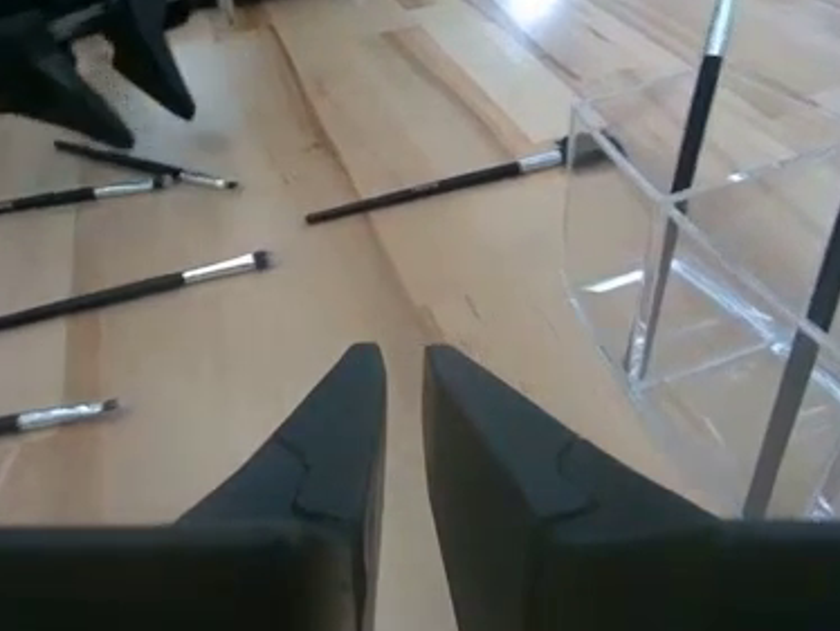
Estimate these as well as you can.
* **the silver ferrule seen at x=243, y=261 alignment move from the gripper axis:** left 5.1 centimeters; down 6.1 centimeters
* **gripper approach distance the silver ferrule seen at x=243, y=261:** 20.2 centimeters
